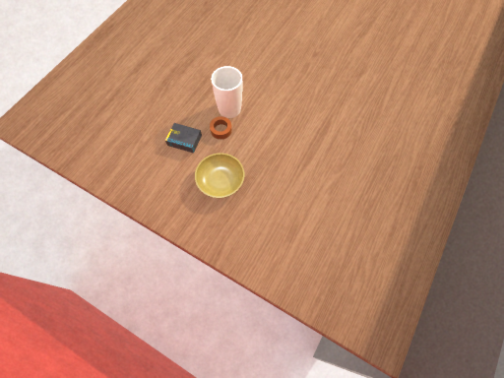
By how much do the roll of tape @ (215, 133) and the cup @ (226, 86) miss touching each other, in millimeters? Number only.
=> 9
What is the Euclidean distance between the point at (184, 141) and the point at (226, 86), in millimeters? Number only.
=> 162
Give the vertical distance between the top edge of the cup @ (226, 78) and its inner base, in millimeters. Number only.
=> 99
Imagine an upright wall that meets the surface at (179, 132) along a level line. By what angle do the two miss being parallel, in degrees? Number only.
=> 90
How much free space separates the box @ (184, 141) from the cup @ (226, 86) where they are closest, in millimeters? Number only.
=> 68
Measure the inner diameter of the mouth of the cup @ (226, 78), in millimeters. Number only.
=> 60
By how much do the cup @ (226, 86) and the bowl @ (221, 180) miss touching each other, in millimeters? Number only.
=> 107
